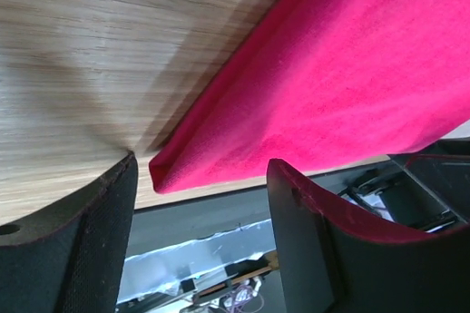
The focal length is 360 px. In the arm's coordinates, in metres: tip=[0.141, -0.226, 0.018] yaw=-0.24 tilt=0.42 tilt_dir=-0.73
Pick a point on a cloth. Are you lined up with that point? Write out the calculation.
Cloth: pixel (376, 56)
Spot straight below the gripper: (204, 163)
Error right in the picture: about 0.063 m
Error up in the picture: about 0.044 m
Picture right, in the arm's axes = (cos(yaw), sin(yaw)) = (cos(-0.24), sin(-0.24)) = (0.971, -0.238)
Picture up, in the arm's axes = (-sin(yaw), cos(yaw)) = (0.238, 0.971)
Move = error right * picture right + error up * picture up = 0.063 * (0.971, -0.238) + 0.044 * (0.238, 0.971) = (0.072, 0.028) m
Target = tip + move = (0.141, -0.226) + (0.072, 0.028) = (0.213, -0.198) m
Distance to move = sqrt(0.072^2 + 0.028^2) = 0.077 m
Lined up (within 0.02 m)? 0.077 >= 0.02, so no
